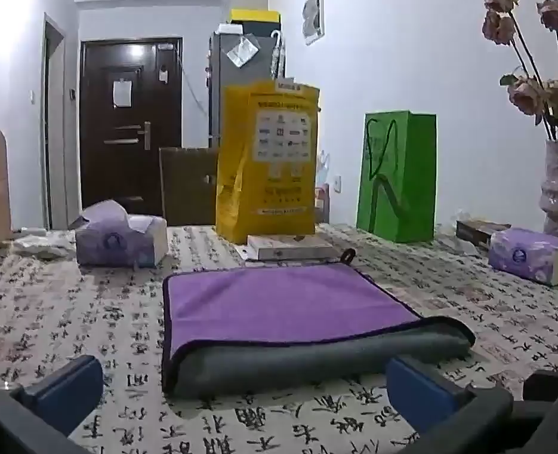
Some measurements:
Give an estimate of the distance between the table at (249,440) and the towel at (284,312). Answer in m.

0.232 meters

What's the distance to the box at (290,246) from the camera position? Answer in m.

0.731 meters

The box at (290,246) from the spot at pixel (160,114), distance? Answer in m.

4.366 meters

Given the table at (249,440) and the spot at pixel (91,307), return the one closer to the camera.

the table at (249,440)

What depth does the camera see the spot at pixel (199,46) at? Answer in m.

4.699 meters

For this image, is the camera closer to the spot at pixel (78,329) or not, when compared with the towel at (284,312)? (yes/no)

yes

